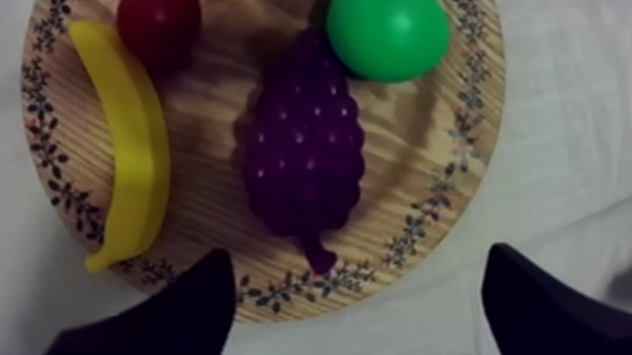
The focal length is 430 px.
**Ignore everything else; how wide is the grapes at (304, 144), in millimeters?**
63 millimeters or so.

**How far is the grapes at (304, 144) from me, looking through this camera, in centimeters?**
Its depth is about 22.2 centimeters.

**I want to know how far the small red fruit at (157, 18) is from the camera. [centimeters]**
Looks like 19.7 centimeters.

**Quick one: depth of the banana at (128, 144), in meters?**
Roughly 0.212 meters from the viewpoint.

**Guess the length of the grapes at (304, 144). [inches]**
Around 5.0 inches, longest side.

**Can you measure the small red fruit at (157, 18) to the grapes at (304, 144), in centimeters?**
Somewhere around 10.4 centimeters.

